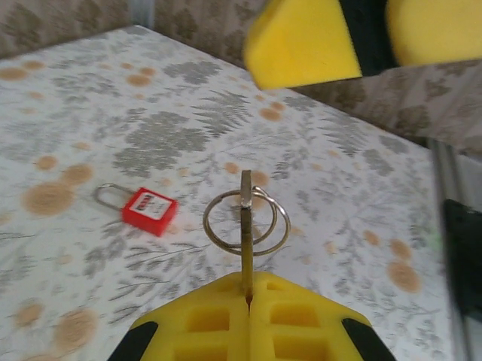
Question: Gripper-frame vertical error to the thin brass key @ (246,226) in cm?
Answer: 3.3 centimetres up

Question: Is the small red padlock @ (149,211) less than 47 centimetres away from the gripper tips or not?
Answer: Yes

Question: Tell me the sideways offset of the thin brass key @ (246,226) relative to the end effector. I need it in cm.
Answer: 0.1 centimetres left

